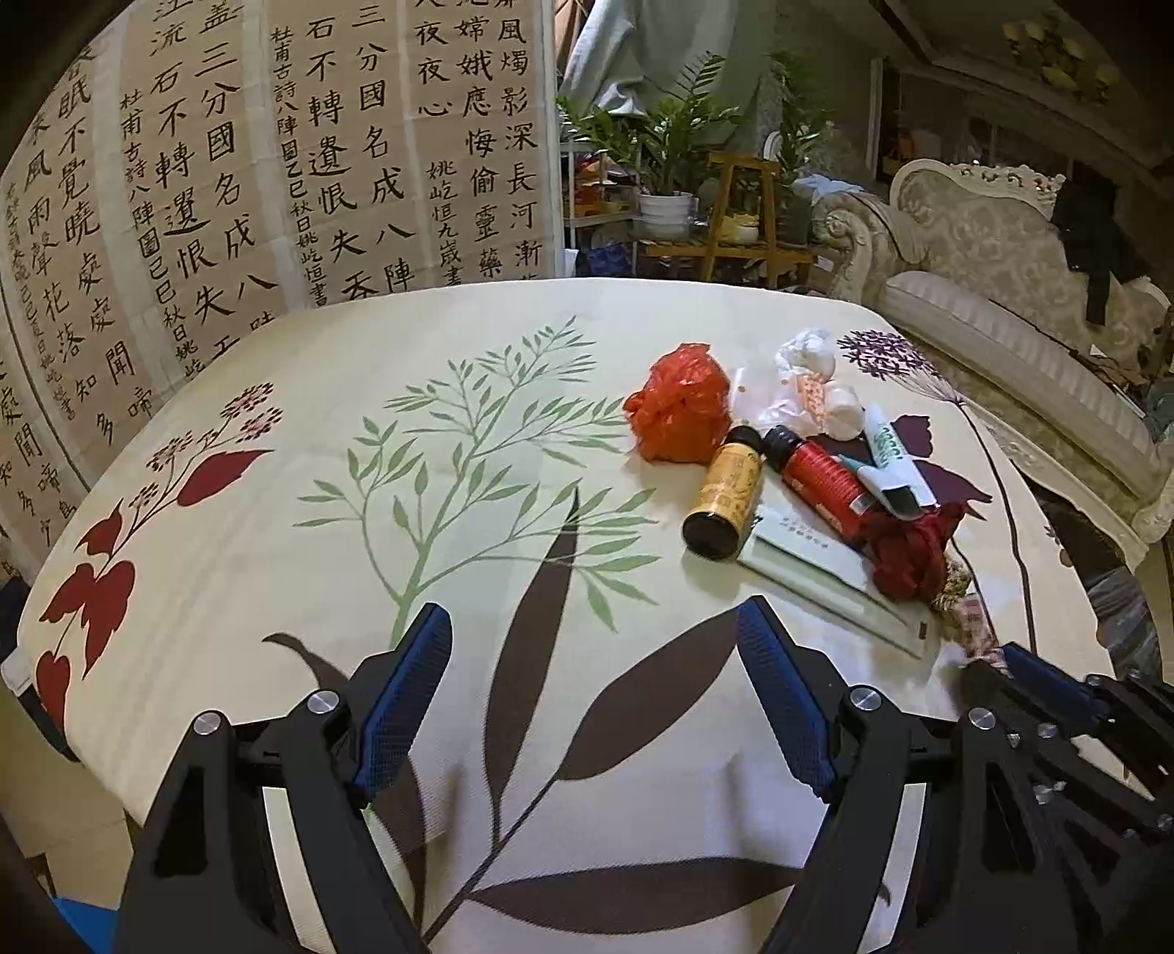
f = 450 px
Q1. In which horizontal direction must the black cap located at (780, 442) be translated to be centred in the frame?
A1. left

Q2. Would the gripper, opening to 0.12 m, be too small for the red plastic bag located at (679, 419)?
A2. no

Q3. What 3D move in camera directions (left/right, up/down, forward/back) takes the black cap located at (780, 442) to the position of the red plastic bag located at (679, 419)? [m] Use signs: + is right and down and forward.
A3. -0.051, -0.009, -0.001

